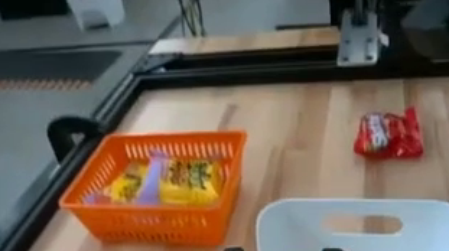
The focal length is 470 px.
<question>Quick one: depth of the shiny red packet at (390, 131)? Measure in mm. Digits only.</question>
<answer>477</answer>
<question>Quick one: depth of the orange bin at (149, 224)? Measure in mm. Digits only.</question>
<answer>409</answer>
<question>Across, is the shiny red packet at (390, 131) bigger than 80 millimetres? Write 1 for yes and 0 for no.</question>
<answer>0</answer>
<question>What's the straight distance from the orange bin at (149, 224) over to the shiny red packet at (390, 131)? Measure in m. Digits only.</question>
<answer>0.258</answer>
